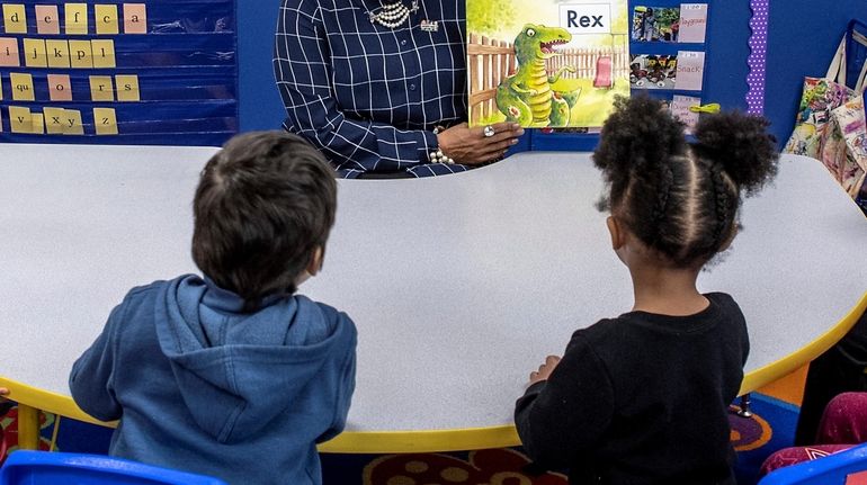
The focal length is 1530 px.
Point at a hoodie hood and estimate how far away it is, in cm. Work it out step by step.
Position in the image: (242, 352)
Endpoints: (161, 348), (350, 348)
Apparent span = 350 − 161 = 189 px
Real span ≈ 22.0 cm
Depth = focal length × real span ÷ apparent span = 1530 × 22.0 ÷ 189 = 178.1 cm
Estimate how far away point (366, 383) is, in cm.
194.8
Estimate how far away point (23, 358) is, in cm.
197.5
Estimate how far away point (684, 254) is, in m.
1.88
